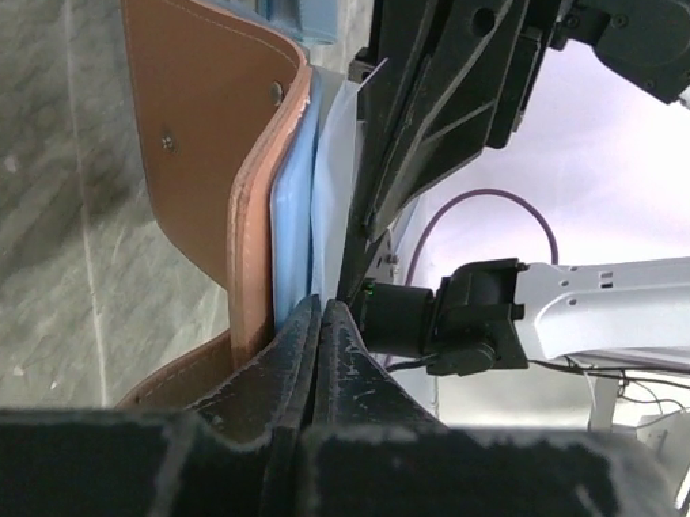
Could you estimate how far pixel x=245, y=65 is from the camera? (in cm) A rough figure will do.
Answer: 15 cm.
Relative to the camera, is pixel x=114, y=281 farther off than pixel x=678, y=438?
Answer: No.
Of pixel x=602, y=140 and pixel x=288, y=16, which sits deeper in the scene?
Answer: Pixel x=602, y=140.
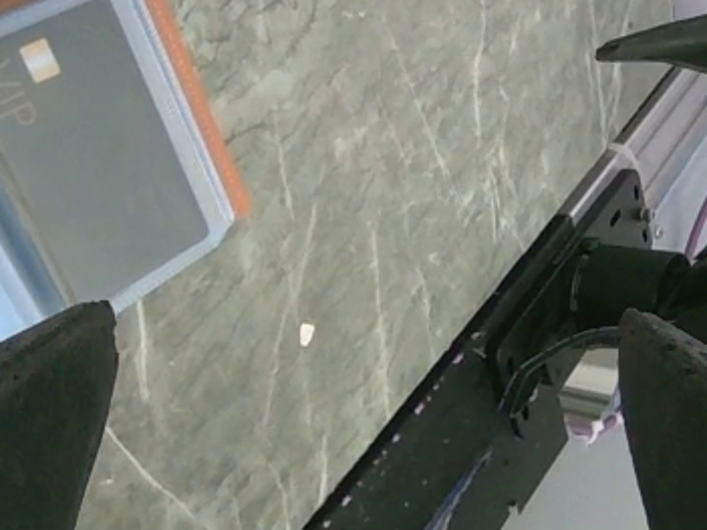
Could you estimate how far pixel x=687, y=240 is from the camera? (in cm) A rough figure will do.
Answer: 68 cm.
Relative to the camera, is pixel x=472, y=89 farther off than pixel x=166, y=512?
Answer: Yes.
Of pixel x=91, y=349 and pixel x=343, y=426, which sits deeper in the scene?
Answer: Pixel x=343, y=426.
